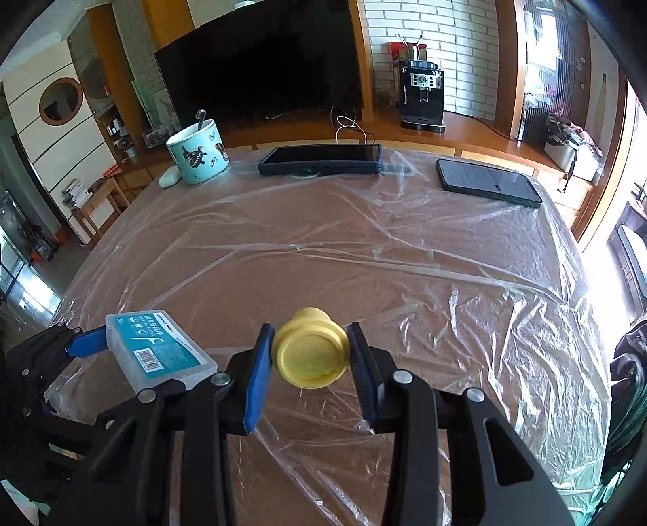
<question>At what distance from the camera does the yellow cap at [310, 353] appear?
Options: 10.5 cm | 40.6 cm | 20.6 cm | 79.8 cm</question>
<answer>10.5 cm</answer>
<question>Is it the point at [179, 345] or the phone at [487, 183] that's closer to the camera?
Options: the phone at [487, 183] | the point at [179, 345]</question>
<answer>the point at [179, 345]</answer>
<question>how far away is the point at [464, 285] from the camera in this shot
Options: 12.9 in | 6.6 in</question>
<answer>6.6 in</answer>
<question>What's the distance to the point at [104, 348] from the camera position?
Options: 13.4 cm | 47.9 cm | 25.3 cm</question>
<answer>13.4 cm</answer>
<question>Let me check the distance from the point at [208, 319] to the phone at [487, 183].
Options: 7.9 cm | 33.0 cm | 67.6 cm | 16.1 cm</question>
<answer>33.0 cm</answer>
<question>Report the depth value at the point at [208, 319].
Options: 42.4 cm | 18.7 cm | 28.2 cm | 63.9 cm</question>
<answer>18.7 cm</answer>
